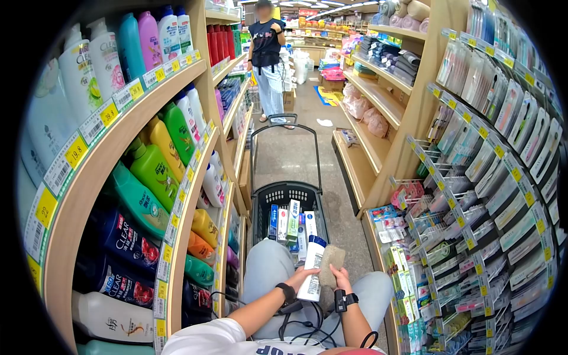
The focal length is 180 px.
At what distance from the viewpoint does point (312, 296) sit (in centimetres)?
46.5

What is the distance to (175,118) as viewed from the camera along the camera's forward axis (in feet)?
1.230

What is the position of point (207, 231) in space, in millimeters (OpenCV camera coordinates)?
(-305, 153, 560)

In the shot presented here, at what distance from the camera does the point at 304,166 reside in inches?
66.92

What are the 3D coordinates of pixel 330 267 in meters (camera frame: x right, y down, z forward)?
(0.108, 0.255, 0.527)

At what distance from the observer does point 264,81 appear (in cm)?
184.9

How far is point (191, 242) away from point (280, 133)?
1763mm

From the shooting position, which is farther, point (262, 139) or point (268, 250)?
point (262, 139)

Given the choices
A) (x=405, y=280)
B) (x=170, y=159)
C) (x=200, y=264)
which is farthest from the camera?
(x=405, y=280)

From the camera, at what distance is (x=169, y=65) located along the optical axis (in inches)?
10.42

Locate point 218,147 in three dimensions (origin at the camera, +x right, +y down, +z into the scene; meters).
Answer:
(-0.331, -0.170, 0.713)

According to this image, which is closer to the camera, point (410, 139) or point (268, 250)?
point (268, 250)

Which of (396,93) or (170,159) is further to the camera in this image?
(396,93)

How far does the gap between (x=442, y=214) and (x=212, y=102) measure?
4.209 ft

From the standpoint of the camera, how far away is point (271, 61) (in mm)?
1635

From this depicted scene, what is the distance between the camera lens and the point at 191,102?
0.466 m

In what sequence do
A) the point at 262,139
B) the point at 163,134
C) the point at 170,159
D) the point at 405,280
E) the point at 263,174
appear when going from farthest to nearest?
the point at 262,139 > the point at 263,174 > the point at 405,280 > the point at 170,159 > the point at 163,134

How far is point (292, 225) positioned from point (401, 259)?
2.255ft

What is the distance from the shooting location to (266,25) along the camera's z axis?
1280 mm

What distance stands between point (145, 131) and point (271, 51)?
5.976 feet

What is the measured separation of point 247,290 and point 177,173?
389 mm

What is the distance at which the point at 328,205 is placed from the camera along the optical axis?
1394 mm

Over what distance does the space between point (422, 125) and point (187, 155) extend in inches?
39.32
